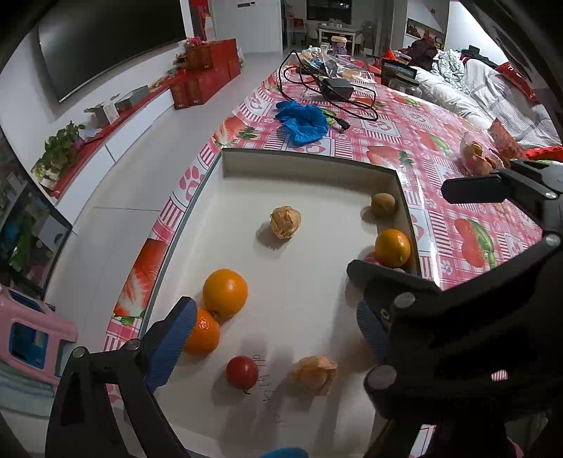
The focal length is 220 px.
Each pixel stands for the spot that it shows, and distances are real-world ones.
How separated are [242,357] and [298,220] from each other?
4.83 inches

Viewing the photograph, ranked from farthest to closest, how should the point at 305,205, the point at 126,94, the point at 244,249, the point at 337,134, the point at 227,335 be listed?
1. the point at 126,94
2. the point at 337,134
3. the point at 305,205
4. the point at 244,249
5. the point at 227,335

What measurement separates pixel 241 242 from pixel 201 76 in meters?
2.116

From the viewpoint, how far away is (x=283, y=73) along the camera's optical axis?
44.3cm

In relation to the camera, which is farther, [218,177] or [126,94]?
[126,94]

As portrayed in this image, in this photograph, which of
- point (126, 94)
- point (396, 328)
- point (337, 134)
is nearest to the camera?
point (396, 328)

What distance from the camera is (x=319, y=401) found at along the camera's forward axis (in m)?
0.126

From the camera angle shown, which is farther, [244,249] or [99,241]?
[99,241]

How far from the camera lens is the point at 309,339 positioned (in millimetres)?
154

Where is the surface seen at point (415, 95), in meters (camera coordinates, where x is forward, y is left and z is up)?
(0.626, -0.600, 0.621)

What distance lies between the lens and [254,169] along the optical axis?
0.248 metres

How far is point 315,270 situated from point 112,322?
0.604ft

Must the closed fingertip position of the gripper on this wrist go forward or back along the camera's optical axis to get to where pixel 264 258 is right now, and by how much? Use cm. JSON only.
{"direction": "forward", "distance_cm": 6.4}

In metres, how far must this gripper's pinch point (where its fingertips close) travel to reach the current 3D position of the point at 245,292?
0.038

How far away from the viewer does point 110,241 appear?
34.45 inches

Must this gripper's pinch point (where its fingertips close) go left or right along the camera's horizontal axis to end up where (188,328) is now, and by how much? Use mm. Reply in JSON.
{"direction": "left", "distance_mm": 41}

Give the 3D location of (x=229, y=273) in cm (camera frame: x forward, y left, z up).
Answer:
(15.8, 3.4, -2.5)

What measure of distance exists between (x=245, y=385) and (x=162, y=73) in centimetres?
269.3

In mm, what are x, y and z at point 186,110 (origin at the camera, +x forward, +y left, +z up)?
(1617, 825, 1196)

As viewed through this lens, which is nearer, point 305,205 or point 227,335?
point 227,335

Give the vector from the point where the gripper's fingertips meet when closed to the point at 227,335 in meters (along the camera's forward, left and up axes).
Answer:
(0.026, 0.038, -0.040)

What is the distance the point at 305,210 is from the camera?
0.731 feet

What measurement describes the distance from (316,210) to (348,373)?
159 millimetres

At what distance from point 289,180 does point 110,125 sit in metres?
1.675

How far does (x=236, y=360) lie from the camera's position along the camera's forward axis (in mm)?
130

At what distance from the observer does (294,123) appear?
31.1 centimetres

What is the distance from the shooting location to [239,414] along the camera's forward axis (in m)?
0.121
